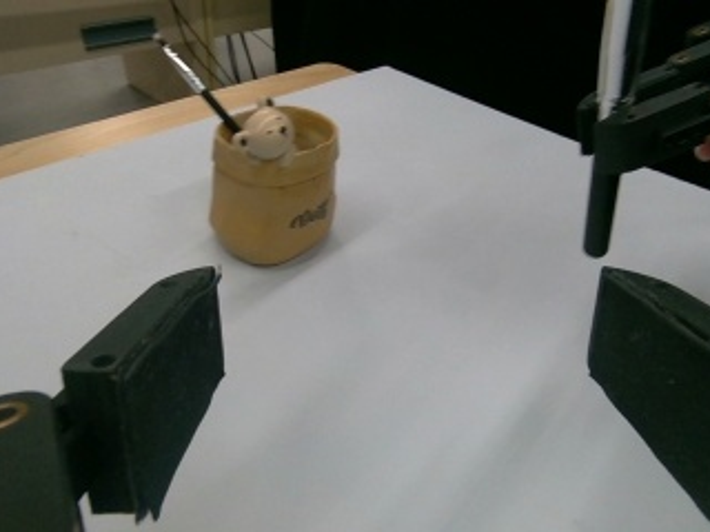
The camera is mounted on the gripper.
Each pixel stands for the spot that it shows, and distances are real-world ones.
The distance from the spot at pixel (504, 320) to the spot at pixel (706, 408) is 9.2 in.
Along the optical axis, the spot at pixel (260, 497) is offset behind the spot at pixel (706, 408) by 5.4 in.
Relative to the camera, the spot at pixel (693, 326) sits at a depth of 2.8 in.
